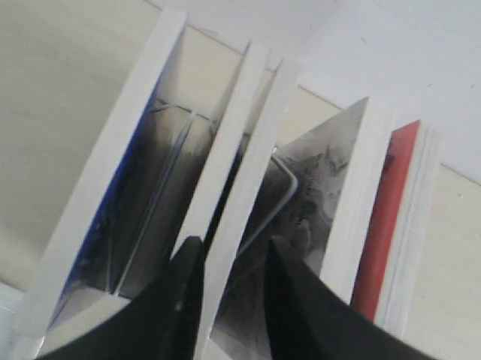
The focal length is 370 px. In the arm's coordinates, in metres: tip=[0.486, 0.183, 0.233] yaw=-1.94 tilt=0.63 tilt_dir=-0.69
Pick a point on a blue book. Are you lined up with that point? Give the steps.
Blue book: at (96, 226)
Going straight down, the gripper lands at: (219, 260)
Error right in the picture ≈ -0.049 m
Error up in the picture ≈ 0.013 m
Picture right, in the arm's axes = (cos(yaw), sin(yaw)) = (cos(-1.94), sin(-1.94)) = (-0.361, -0.933)
Picture up, in the arm's axes = (-sin(yaw), cos(yaw)) = (0.933, -0.361)
Move = error right × picture right + error up × picture up = -0.049 × (-0.361, -0.933) + 0.013 × (0.933, -0.361) = (0.030, 0.041) m
New position = tip + move = (0.486, 0.183) + (0.030, 0.041) = (0.516, 0.224) m
Length of the move = √(0.030² + 0.041²) = 0.051 m
Lined up (within 0.02 m)? 0.051 ≥ 0.02, so no
